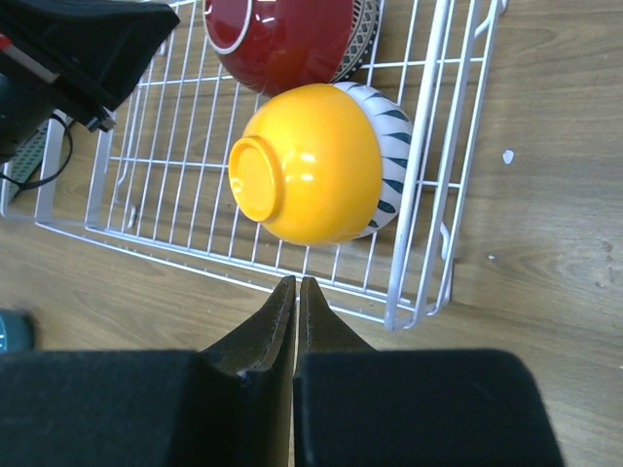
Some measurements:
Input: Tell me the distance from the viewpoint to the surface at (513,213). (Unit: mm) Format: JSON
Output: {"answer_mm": 273}
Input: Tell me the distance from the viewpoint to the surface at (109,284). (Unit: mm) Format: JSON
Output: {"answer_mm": 502}
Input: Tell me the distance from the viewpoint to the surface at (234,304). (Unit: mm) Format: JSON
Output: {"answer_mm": 395}
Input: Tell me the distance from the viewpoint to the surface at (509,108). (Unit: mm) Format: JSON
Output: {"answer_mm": 279}
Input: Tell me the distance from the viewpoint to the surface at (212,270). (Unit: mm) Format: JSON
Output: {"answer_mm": 413}
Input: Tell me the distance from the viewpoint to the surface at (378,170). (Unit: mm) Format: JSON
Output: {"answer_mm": 231}
